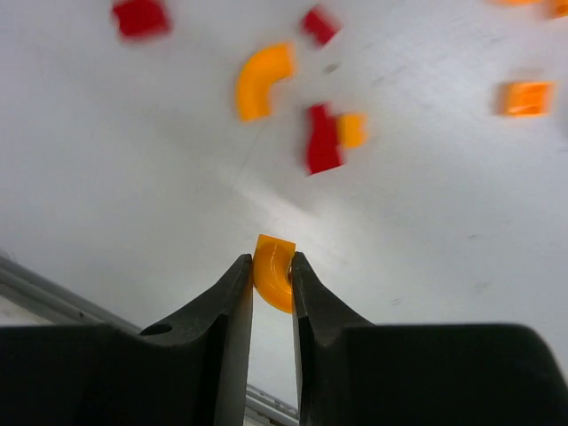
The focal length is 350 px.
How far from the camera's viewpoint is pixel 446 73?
17.1 cm

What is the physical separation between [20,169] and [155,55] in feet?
0.36

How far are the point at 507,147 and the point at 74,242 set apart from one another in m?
0.26

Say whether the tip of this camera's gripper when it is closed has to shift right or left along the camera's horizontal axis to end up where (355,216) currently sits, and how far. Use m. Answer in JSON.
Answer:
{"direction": "right", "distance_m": 0.045}

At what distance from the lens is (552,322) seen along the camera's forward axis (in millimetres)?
219

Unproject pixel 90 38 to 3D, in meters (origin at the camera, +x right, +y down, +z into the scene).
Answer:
(-0.099, -0.090, 0.175)

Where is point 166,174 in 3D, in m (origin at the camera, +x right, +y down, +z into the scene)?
(-0.068, -0.023, 0.199)

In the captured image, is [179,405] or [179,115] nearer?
[179,405]

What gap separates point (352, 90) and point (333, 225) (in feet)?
0.25

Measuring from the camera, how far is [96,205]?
20.9cm

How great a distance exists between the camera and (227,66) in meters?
0.18

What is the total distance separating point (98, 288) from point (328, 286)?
15.2 cm

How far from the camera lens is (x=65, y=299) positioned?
0.24 m

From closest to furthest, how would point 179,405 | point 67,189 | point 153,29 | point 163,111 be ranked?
1. point 179,405
2. point 153,29
3. point 163,111
4. point 67,189

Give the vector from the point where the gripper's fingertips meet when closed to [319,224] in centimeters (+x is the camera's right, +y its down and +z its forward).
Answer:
(2.4, -1.4, 5.5)

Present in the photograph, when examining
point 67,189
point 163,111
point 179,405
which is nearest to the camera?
point 179,405

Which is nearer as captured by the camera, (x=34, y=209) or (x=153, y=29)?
(x=153, y=29)

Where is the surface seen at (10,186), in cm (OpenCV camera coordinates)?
(-16.6, -1.7, 20.8)

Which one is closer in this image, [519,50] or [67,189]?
[519,50]

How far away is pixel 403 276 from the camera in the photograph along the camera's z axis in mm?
214

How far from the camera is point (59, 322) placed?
9.61 inches

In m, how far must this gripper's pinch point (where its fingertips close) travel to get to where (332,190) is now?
0.07

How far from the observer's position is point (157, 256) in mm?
220

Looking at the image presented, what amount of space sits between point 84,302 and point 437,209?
234 mm

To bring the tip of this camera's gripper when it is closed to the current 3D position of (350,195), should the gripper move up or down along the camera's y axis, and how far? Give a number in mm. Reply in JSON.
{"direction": "up", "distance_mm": 30}

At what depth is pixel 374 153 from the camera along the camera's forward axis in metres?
0.19

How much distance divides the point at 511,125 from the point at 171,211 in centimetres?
19.1
